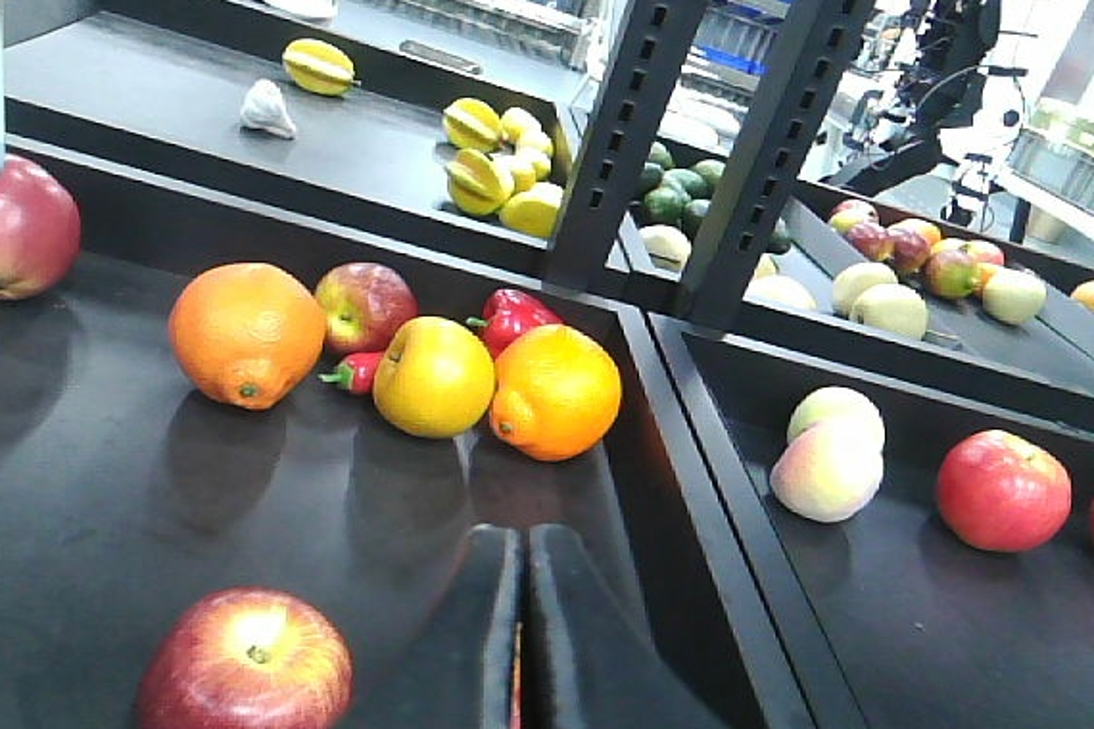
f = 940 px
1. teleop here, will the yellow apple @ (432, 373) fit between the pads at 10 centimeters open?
yes
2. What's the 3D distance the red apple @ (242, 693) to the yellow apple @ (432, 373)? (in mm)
309 millimeters
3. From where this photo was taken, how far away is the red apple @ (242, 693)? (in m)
0.339 meters
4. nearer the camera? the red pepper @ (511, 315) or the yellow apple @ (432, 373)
the yellow apple
